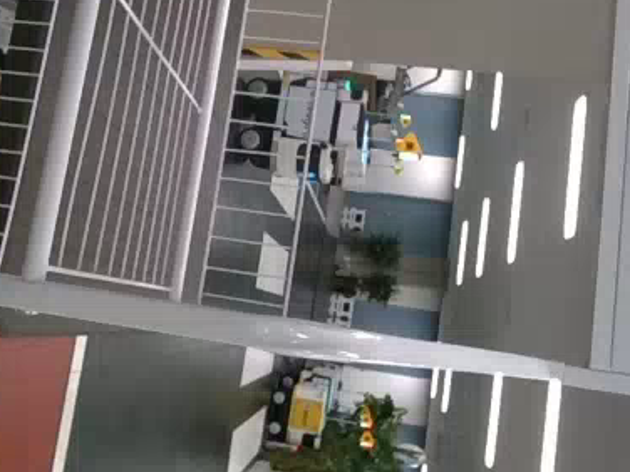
Prompt: quick q: the point at column 287, row 456 farther from cam than the point at column 123, row 19? Return a boolean.
Response: true

Prompt: What's the camera's distance to the point at column 17, row 148? Roughly is fine.
Response: 61 cm

Prompt: how far is the point at column 123, row 19 from the point at column 223, row 69 in real life
Roughly is fine.
Response: 21 cm

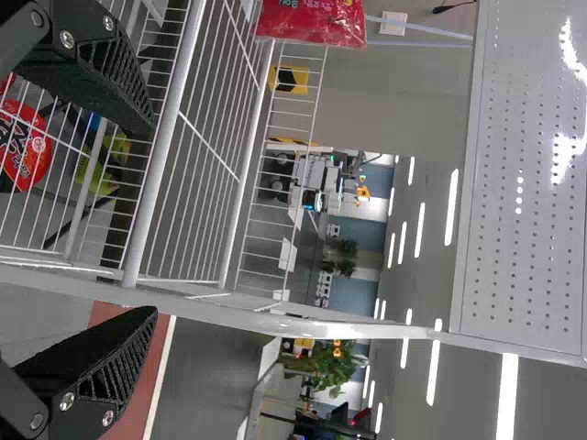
Prompt: quick q: the point at column 397, row 89 farther from cam than the point at column 493, row 38? Return a boolean.
Response: true

Prompt: What's the camera's distance to the point at column 285, row 355? Roughly is fine.
Response: 811 cm

Prompt: how far is the point at column 285, row 355 from the point at column 275, row 116 in real life
Roughly is fine.
Response: 702 cm

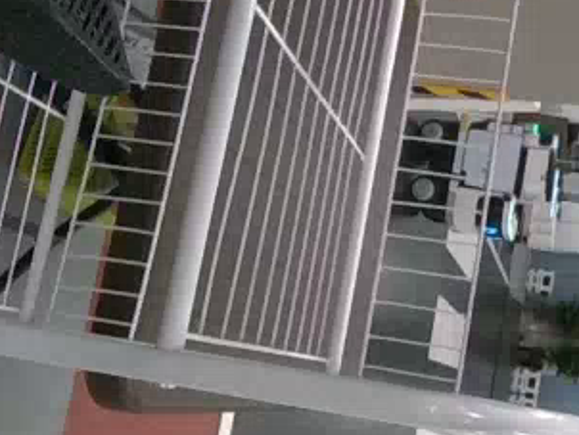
Prompt: quick q: the point at column 539, row 96 farther from cam than the point at column 192, row 299? Return a boolean.
Response: true

Prompt: What's the camera's distance to the point at column 236, row 98? Roughly is fine.
Response: 40 cm

Prompt: how far is the point at column 539, row 96 from the point at column 401, row 175 in real life
Roughly is fine.
Response: 251 cm

